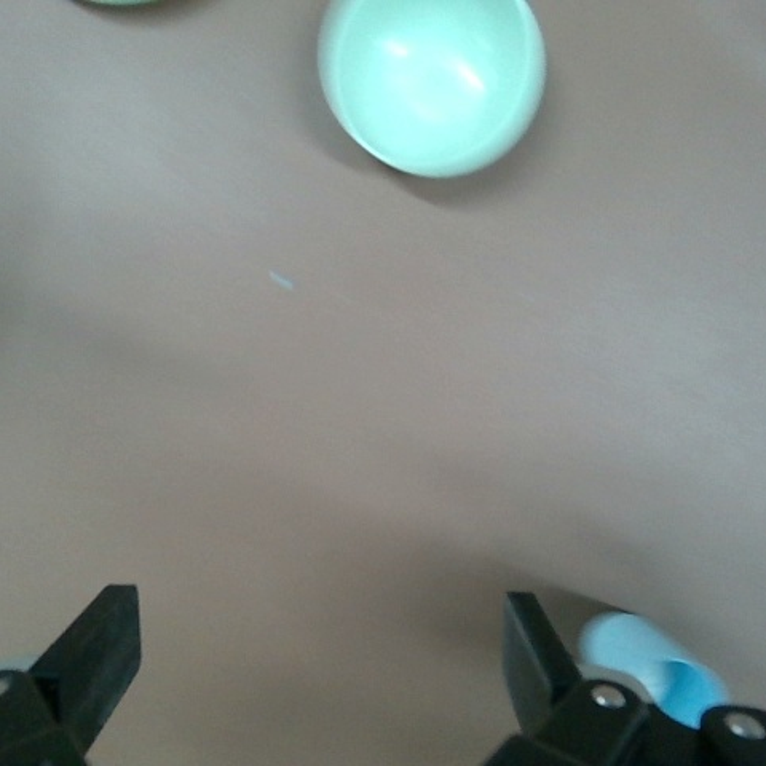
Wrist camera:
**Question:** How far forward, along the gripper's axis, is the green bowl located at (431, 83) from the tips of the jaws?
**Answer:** 0.291 m

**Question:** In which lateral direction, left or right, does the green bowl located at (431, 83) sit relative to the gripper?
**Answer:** right

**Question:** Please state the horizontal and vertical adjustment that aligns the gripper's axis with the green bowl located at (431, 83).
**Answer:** right 0.060 m, then up 0.253 m

